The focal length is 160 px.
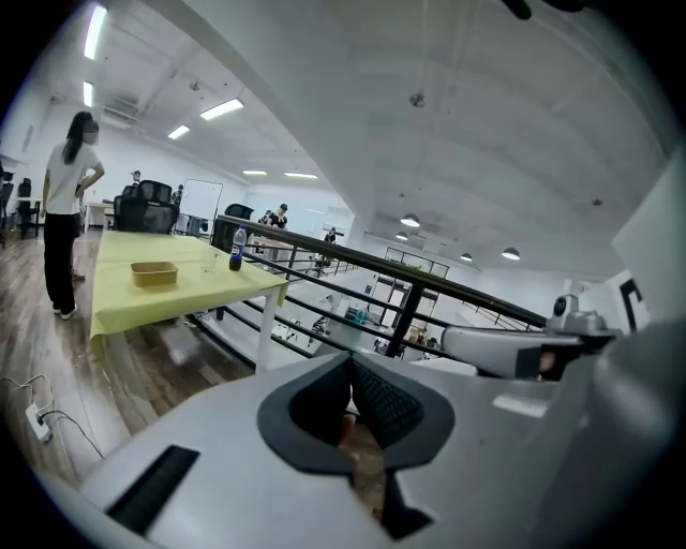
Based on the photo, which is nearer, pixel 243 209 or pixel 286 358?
pixel 286 358

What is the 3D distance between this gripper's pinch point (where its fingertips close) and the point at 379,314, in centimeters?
761.1

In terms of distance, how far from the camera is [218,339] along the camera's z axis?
106.1cm

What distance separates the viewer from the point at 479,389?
50mm

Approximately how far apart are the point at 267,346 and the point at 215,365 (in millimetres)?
480

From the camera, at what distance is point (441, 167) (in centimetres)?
269.0

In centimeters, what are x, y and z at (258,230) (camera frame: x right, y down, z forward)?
(-59.2, -30.0, 99.1)

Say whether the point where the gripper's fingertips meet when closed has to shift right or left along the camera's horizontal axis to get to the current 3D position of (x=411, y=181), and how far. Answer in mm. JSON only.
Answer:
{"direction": "right", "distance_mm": 1516}

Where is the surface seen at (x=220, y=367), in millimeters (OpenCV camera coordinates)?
(-891, 653, 877)

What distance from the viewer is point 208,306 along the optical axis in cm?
44.4

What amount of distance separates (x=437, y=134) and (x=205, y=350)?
398.6cm

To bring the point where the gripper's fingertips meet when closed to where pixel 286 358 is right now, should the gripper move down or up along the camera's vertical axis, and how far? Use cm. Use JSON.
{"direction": "down", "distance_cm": 59.8}

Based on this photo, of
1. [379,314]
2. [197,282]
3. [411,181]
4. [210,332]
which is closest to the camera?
[197,282]

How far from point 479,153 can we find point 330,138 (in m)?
2.553

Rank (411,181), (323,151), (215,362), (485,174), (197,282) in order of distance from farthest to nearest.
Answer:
(411,181) → (485,174) → (323,151) → (215,362) → (197,282)

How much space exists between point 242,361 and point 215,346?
275 mm

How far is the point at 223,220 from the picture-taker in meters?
1.088

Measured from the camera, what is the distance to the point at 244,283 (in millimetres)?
631

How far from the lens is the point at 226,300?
0.515 m

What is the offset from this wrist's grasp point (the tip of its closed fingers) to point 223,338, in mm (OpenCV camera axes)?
(-989, 454, 948)

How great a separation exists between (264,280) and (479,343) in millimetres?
826

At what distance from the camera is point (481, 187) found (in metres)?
2.712

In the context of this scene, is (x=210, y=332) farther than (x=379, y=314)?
No

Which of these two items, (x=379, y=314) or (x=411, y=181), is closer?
(x=411, y=181)

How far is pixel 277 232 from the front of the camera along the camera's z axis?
95.7cm

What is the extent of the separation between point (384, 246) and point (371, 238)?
2.110 feet

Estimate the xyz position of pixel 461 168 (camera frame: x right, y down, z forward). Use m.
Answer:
(2.280, -2.112, 2.497)
